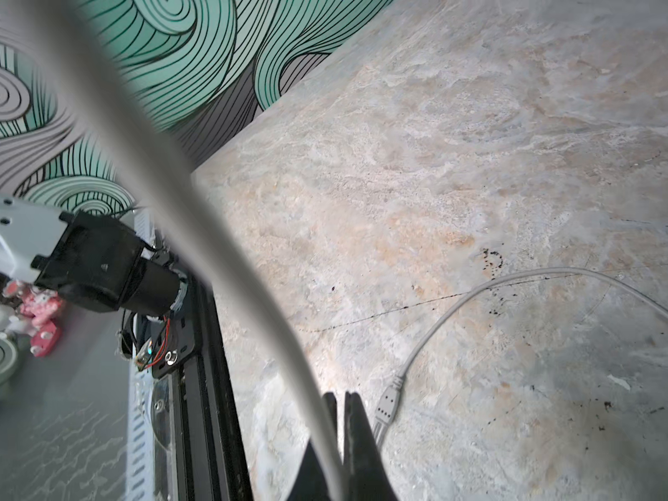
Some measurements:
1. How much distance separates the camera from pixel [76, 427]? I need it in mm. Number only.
386
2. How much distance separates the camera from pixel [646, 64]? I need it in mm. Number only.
262
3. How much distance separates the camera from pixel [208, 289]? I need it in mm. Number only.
396
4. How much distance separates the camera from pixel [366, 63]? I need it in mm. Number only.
465
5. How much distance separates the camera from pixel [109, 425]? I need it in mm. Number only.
361
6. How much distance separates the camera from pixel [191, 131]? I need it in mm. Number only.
574
